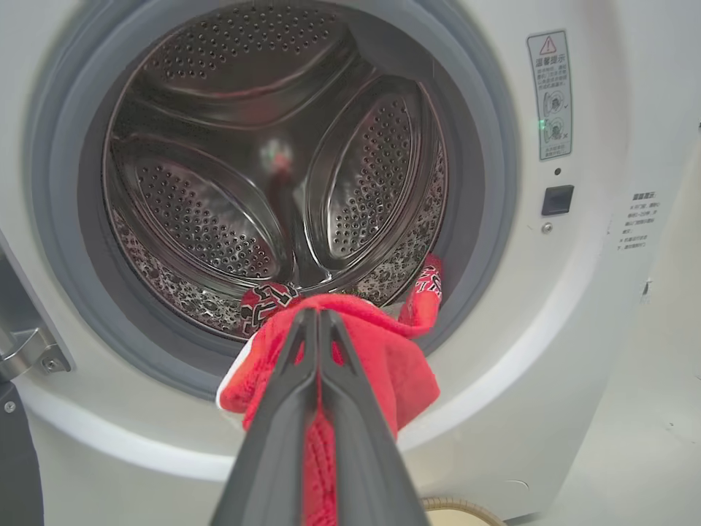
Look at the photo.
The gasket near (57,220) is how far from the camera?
0.194 m
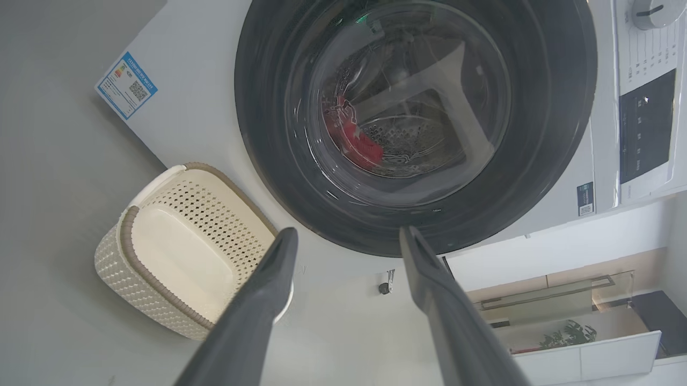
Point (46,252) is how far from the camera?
0.328 m
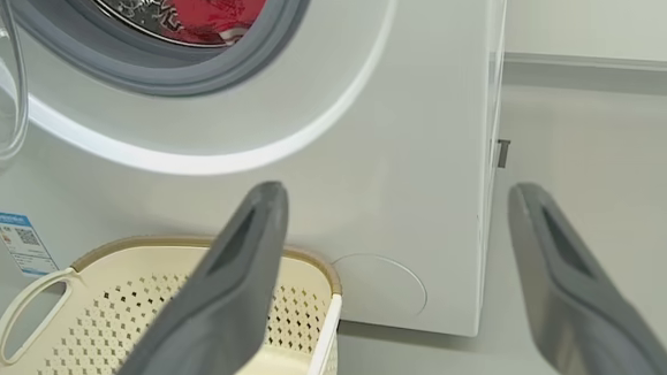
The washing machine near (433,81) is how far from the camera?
0.414 m
